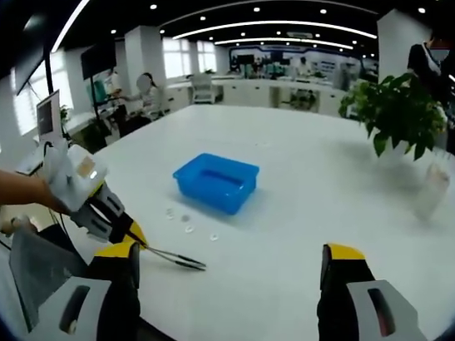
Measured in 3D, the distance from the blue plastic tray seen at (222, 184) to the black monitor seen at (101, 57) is 189.5 cm.
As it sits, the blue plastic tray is 5.5 cm tall.
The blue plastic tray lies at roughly 42.7 cm from the camera.
